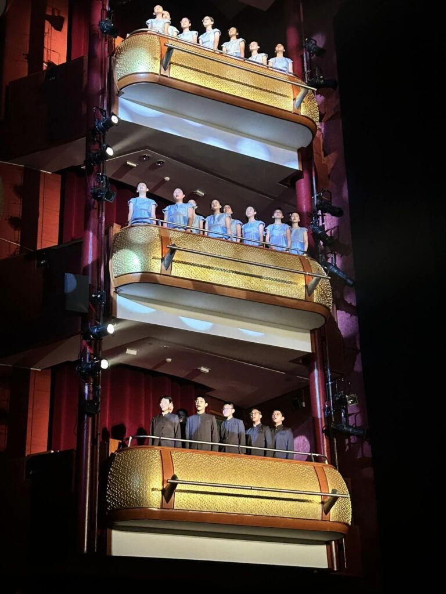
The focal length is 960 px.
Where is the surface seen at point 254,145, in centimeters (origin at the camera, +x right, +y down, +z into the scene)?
(46, -226, 1436)

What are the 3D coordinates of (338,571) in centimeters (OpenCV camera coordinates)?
(146, 347, 1218)

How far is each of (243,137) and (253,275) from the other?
2524mm

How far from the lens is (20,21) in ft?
48.8

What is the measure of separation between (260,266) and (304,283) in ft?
2.31

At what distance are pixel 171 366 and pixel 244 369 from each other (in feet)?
3.71

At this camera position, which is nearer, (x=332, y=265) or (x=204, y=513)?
(x=204, y=513)

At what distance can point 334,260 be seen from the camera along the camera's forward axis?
48.5 feet

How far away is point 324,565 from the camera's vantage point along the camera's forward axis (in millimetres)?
12117

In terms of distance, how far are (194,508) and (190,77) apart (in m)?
6.00

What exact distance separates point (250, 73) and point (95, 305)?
4.39m

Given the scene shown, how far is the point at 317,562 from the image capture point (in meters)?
12.1

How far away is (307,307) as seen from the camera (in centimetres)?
1311

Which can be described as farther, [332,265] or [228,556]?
[332,265]

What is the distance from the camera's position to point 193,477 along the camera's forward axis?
36.5ft

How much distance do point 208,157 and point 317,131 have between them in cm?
207

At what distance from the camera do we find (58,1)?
607 inches

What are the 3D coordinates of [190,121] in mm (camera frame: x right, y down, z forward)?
(-464, -2532, 13883)

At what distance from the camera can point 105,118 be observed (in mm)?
12586

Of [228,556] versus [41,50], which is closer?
[228,556]

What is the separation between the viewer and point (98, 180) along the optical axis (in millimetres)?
12586
